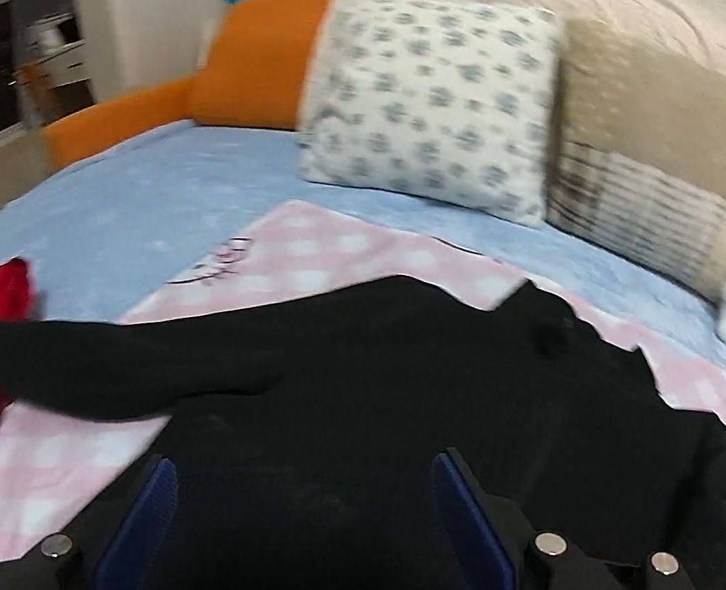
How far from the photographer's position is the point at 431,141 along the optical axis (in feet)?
1.959

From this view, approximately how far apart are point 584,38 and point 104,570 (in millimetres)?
736

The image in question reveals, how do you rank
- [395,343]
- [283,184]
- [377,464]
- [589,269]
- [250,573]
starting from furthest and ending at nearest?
[283,184] → [589,269] → [395,343] → [377,464] → [250,573]

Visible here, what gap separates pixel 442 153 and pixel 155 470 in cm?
59.2

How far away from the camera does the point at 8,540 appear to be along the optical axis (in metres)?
0.208

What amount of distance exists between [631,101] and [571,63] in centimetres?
11.7

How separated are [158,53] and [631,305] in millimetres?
1451

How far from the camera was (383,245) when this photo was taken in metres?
0.545

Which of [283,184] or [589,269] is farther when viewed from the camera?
[283,184]

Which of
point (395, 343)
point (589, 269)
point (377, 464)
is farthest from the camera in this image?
point (589, 269)

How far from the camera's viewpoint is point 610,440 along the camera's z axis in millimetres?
277

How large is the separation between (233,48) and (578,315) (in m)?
0.996

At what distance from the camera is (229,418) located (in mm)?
293

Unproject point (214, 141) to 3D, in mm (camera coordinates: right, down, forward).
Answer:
(-338, -373, 921)

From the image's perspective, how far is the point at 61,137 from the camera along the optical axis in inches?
31.16

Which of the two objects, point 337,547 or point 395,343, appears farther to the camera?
point 395,343

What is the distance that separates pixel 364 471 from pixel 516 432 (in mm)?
116

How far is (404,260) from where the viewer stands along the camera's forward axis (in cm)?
51.5

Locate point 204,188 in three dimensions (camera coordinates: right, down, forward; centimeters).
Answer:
(-27.4, -19.4, 70.4)

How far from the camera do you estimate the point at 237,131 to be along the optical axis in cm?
97.6

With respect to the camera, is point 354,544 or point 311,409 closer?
point 354,544

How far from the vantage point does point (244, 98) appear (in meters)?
0.936

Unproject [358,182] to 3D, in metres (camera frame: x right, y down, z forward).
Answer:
(-0.005, -0.184, 0.681)
